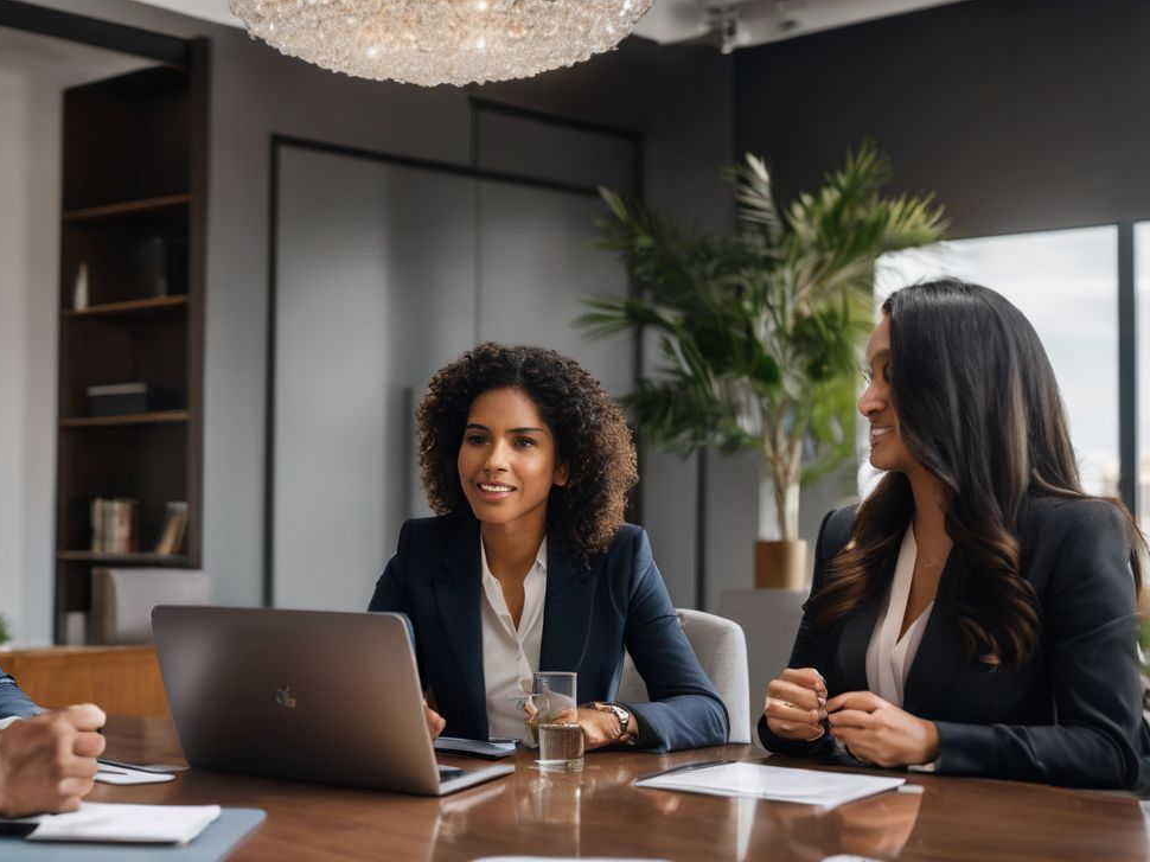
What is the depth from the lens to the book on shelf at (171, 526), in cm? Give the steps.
Edges: (180, 501), (167, 557)
Actual span parallel to the image plane ~ 21.9 cm
Span in the image = sqrt((180 - 167)**2 + (557 - 501)**2) = 57 px
Focal length ~ 1550 px
Distance = focal length * actual span / span in the image = 1550 * 21.9 / 57 = 595.5 cm
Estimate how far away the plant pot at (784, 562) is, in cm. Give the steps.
Edges: (753, 565), (808, 565)
Actual span parallel to the image plane ~ 20.0 cm
Span in the image = 808 - 753 = 55 px
Distance = focal length * actual span / span in the image = 1550 * 20.0 / 55 = 563.6 cm
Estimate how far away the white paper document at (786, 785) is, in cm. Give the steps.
Edges: (635, 785), (904, 780)
Actual span parallel to the image plane ~ 31.9 cm
Span in the image = sqrt((904 - 635)**2 + (785 - 780)**2) = 269 px
Distance = focal length * actual span / span in the image = 1550 * 31.9 / 269 = 183.8 cm
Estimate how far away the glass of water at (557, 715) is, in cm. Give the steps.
Edges: (553, 671), (562, 771)
Actual span parallel to the image plane ~ 12.7 cm
Span in the image = sqrt((562 - 553)**2 + (771 - 671)**2) = 100 px
Distance = focal length * actual span / span in the image = 1550 * 12.7 / 100 = 196.8 cm
